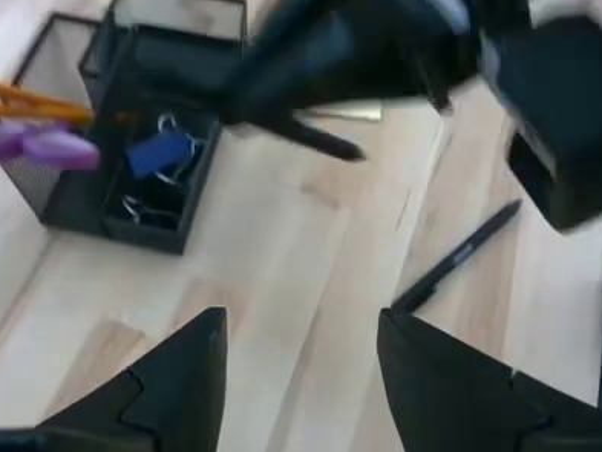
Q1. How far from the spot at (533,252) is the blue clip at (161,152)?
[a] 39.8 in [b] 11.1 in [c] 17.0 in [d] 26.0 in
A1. b

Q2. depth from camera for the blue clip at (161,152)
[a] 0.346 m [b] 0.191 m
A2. a

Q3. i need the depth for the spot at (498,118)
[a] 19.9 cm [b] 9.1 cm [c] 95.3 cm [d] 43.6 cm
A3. d

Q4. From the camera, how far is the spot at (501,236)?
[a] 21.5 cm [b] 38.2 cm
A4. b

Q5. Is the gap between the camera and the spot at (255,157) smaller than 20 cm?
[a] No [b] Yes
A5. a

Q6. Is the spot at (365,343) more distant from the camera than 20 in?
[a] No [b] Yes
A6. a

